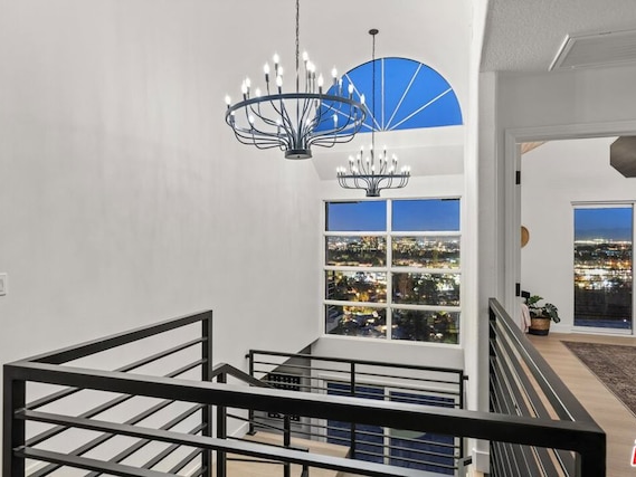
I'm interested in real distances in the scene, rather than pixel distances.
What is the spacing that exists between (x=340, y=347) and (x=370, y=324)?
2.15 feet

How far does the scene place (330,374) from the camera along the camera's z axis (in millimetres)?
7664

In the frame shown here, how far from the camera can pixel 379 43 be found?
4.82 m

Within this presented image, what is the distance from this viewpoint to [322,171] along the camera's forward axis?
7125mm

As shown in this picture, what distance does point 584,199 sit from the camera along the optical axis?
699cm

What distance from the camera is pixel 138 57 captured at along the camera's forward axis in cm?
311

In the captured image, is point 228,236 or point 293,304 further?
point 293,304

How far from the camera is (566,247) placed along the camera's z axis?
281 inches

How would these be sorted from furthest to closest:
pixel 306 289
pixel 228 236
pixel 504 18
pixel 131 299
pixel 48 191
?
pixel 306 289 → pixel 228 236 → pixel 131 299 → pixel 48 191 → pixel 504 18

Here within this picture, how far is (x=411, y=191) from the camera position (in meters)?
6.80

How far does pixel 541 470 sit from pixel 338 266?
6.05 m

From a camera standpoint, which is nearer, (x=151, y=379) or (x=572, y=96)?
(x=151, y=379)

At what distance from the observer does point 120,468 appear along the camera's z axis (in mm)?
1173

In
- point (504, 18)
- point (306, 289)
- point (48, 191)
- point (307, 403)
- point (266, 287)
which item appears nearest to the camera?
point (307, 403)

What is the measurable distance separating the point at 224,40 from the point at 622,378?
17.5 feet

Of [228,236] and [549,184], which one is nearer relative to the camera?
[228,236]

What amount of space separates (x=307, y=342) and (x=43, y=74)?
5310 millimetres

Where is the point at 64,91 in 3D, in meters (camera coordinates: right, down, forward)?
(-1.51, -0.88, 2.56)

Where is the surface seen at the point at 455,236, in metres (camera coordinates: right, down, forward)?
(2.20, -0.03, 6.74)

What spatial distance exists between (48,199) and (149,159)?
0.90 m

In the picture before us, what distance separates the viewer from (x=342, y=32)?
4585 mm

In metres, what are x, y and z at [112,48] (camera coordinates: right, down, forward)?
(-1.38, -1.28, 2.89)

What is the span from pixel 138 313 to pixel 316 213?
4364 millimetres
